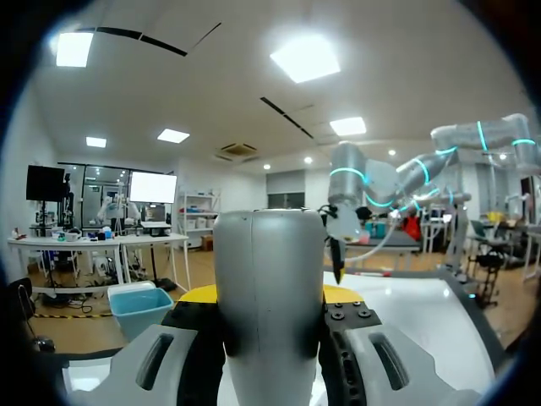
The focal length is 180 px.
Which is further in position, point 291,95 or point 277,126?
point 277,126

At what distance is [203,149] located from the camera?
4.018 metres

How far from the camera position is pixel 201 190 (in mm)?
4781

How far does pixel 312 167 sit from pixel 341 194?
5.150 m

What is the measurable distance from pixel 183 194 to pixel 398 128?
526.1 centimetres

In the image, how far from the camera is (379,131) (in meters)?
2.862

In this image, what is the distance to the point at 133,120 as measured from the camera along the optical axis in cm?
215.0

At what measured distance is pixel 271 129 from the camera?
3.213 meters

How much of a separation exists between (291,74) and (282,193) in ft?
14.282

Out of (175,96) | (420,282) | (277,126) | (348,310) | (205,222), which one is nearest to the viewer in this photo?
(348,310)

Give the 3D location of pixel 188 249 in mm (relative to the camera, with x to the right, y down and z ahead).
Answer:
(-2269, 1057, 4278)

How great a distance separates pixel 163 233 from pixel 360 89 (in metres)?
3.113

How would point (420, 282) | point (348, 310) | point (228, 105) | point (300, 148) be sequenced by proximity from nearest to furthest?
point (348, 310)
point (420, 282)
point (228, 105)
point (300, 148)

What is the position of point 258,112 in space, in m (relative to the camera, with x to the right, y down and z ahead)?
(-0.267, -1.558, 2.596)

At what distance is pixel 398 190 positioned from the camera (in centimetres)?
42.2

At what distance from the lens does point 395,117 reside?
7.411 ft

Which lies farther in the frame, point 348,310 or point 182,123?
point 182,123

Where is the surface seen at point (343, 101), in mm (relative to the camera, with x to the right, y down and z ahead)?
(1002, -1573, 2124)

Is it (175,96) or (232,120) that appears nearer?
(175,96)

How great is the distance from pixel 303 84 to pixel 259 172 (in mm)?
4343

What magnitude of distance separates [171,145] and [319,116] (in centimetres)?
331.7

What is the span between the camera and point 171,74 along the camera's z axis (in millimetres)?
1398

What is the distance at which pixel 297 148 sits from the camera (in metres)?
4.143
